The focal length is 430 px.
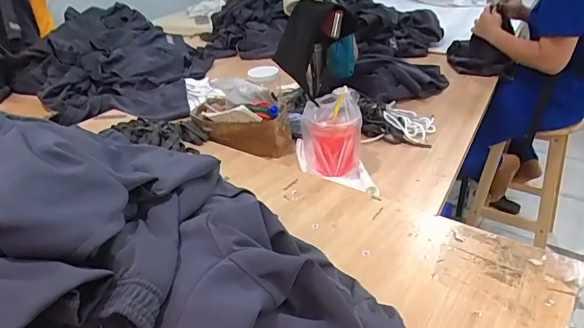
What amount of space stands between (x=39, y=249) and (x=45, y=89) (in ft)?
4.005

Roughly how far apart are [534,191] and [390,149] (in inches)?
40.72

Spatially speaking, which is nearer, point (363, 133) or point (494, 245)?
point (494, 245)

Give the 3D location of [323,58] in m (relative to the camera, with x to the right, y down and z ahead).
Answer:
(0.085, -0.285, 1.166)

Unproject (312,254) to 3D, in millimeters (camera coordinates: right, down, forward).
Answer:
(26, 115, 547)

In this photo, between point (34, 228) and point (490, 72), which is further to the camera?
point (490, 72)

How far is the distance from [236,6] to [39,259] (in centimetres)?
161.3

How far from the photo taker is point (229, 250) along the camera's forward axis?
391 mm

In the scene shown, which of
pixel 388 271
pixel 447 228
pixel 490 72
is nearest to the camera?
pixel 388 271

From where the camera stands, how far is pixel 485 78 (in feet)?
4.383

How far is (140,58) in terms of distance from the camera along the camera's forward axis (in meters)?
1.480

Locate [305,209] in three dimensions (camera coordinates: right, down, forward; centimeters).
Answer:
(2.5, 8.2, 77.1)

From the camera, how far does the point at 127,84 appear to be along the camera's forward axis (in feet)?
4.506

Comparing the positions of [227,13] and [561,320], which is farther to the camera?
[227,13]

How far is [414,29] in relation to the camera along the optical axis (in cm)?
155.2

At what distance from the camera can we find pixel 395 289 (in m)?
0.613

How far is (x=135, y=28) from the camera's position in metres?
1.602

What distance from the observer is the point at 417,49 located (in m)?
1.538

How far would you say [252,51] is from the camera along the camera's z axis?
1.825 m

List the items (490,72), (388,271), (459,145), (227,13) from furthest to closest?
(227,13) > (490,72) > (459,145) > (388,271)

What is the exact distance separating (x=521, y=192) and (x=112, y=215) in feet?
5.846

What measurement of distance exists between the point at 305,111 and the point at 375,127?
0.240m

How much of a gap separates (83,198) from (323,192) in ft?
1.704
